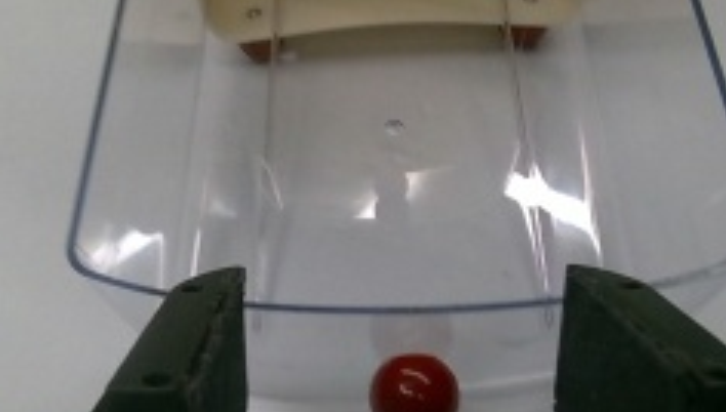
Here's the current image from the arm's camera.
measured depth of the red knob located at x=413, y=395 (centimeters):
10.8
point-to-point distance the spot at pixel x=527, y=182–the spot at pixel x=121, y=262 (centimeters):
12.4
